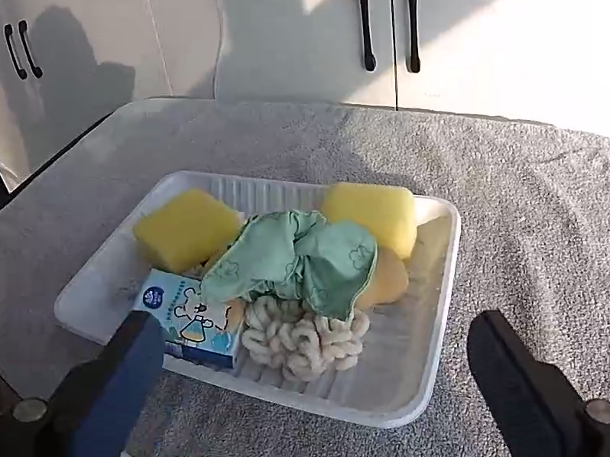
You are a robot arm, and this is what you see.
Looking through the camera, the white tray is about 0.264 metres away.
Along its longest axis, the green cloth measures 0.085 metres.
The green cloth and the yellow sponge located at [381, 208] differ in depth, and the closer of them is the green cloth.
